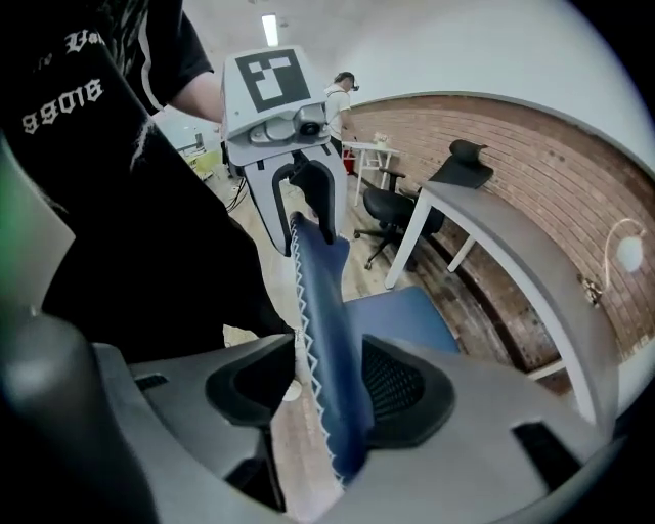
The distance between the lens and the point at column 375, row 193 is 109.8 centimeters.
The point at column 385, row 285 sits 104.4 centimeters from the camera.
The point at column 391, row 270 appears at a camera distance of 94.8 centimeters.
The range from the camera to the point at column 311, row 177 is 16.9 centimeters.
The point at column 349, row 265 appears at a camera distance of 118.9 centimeters.
